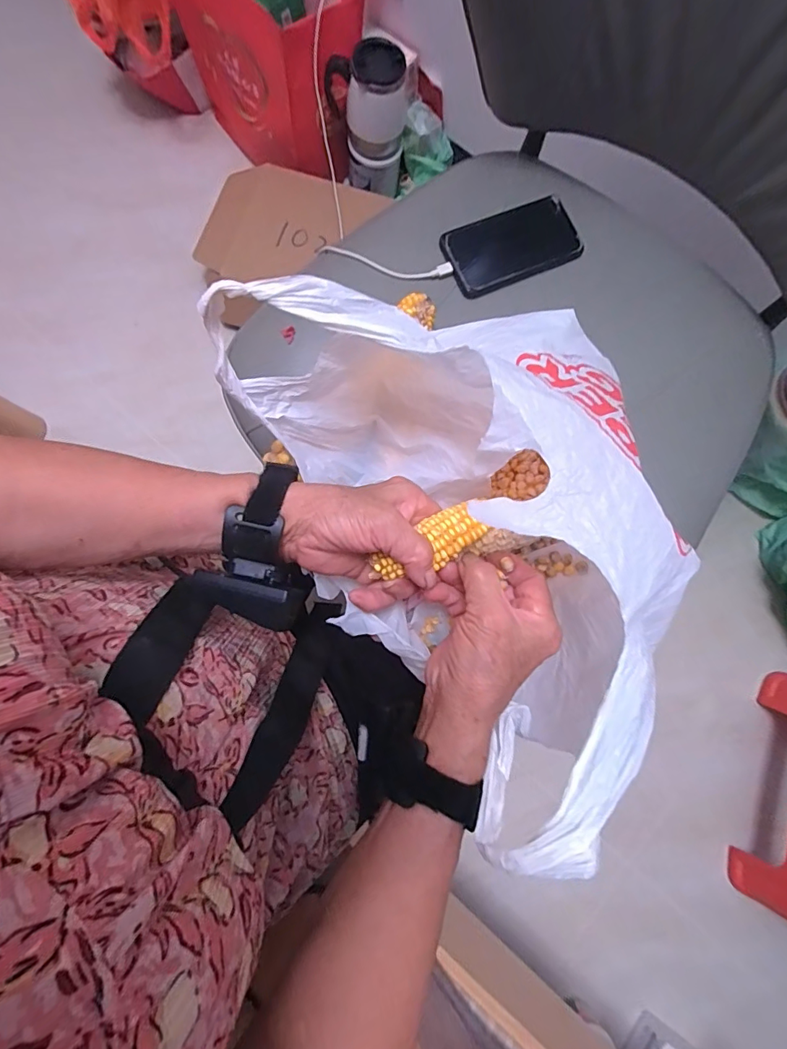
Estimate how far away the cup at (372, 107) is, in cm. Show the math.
Opposite edges: (369, 36), (378, 194)
Real span parallel to the image plane ≈ 27.9 cm
Span in the image = sqrt((378 - 369)^2 + (194 - 36)^2) = 158 px
Focal length ≈ 460 px
Distance from the camera = focal length * real span / span in the image = 460 * 27.9 / 158 = 81.2 cm
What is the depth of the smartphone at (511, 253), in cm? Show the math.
Opposite edges: (452, 271), (573, 224)
Real span parallel to the image plane ≈ 12.9 cm
Span in the image = sqrt((573 - 452)^2 + (271 - 224)^2) = 130 px
Distance from the camera = focal length * real span / span in the image = 460 * 12.9 / 130 = 45.6 cm
